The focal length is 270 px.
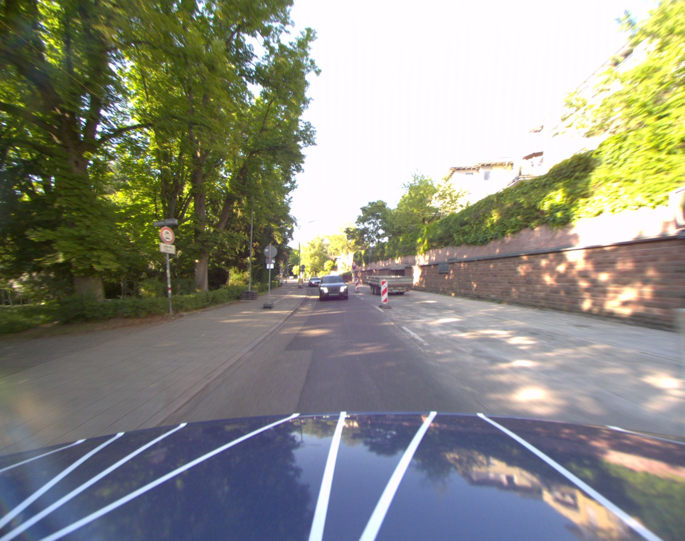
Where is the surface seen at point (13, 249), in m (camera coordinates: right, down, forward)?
(-13.92, -0.87, 11.40)

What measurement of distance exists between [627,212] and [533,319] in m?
4.11

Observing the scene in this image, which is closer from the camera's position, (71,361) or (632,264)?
(71,361)

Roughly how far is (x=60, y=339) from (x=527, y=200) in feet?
60.3

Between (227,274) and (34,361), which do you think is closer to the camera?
(34,361)

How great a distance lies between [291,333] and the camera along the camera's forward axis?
7.77 metres

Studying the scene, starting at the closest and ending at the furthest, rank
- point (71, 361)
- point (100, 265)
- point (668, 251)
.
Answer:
point (71, 361), point (668, 251), point (100, 265)

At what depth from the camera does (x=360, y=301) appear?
16.0 m

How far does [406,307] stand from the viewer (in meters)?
13.2

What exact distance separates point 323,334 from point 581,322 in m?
8.19

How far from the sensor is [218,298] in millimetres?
12303

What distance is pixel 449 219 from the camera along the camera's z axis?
20321 millimetres

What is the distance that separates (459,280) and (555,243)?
6.70m

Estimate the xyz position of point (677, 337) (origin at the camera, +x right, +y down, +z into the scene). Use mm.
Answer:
(7995, 1600, 6238)

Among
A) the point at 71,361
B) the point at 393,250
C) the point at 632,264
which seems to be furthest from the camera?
the point at 393,250

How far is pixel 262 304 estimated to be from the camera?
1455cm

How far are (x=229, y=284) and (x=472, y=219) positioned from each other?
57.5 ft

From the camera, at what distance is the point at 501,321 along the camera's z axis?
901 cm

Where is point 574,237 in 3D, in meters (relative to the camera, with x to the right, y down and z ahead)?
(8.58, -1.19, 9.80)

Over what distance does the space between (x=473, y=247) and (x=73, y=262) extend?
19653mm

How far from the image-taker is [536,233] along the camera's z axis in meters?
11.7

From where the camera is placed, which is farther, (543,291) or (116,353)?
(543,291)

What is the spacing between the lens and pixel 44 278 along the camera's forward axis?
1027 cm
